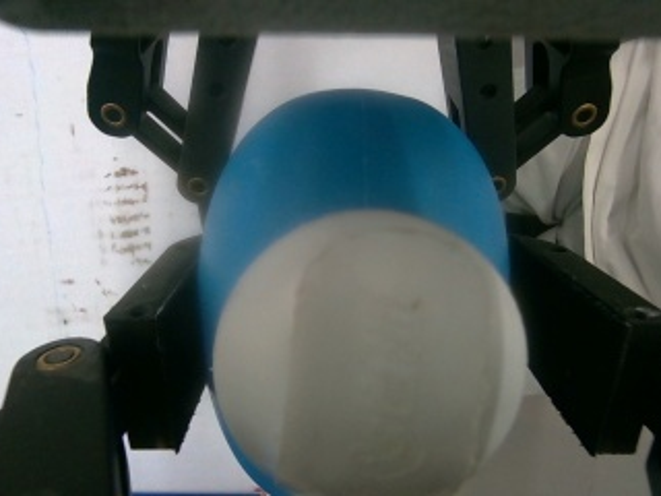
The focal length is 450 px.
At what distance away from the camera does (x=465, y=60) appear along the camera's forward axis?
2.81 inches

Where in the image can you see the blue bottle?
(348, 156)

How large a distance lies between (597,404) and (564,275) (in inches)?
1.09

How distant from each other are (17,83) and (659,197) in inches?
20.69

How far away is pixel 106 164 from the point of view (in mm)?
323

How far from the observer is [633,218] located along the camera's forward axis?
0.426 m

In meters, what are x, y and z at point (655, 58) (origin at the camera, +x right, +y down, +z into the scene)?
(0.304, -0.177, 0.423)

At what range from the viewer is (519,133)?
0.085 metres

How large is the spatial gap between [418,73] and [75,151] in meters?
0.254

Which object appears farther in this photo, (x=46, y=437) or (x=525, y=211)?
(x=525, y=211)

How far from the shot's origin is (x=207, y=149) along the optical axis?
0.265 feet

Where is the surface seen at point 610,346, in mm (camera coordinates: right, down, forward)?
(54, 19, 88)

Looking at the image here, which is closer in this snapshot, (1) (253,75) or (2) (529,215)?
(1) (253,75)

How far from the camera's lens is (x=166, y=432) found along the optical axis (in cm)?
9.1

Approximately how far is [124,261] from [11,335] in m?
0.110

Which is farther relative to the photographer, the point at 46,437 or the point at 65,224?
the point at 65,224

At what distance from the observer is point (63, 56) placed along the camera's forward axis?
0.311 metres

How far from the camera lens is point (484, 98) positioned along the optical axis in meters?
0.075
